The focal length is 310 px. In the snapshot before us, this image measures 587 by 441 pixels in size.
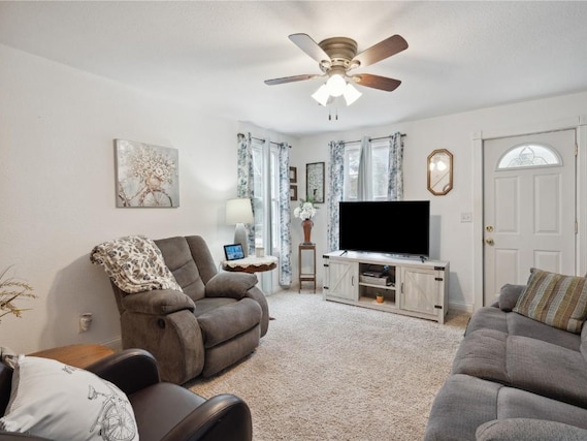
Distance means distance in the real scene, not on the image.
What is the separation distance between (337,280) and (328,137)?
2229 millimetres

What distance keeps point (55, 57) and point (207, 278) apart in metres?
2.23

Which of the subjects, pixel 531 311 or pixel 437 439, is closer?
pixel 437 439

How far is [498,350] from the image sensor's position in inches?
67.6

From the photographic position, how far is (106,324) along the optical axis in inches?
114

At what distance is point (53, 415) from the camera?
86 centimetres

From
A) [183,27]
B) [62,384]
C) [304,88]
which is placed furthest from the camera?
[304,88]

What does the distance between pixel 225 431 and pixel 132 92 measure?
122 inches

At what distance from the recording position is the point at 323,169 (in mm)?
4962

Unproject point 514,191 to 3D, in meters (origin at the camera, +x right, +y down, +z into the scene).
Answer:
(2.58, -0.34, 3.56)

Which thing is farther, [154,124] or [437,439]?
[154,124]

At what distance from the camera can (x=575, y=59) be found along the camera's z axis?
2.43 metres

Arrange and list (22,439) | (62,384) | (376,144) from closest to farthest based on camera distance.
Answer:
(22,439), (62,384), (376,144)

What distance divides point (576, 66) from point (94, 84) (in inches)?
163

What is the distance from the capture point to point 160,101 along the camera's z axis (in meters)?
3.32

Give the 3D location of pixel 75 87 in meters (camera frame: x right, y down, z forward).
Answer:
(-1.83, -1.12, 2.66)

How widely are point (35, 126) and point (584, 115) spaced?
5.05 meters

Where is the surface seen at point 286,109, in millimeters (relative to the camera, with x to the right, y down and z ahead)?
(-84, -1315, 3697)

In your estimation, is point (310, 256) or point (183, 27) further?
point (310, 256)

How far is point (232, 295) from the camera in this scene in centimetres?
297

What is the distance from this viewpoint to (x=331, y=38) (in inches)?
83.4

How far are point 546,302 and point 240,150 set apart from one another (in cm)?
355

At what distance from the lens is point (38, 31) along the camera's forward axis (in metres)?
2.09
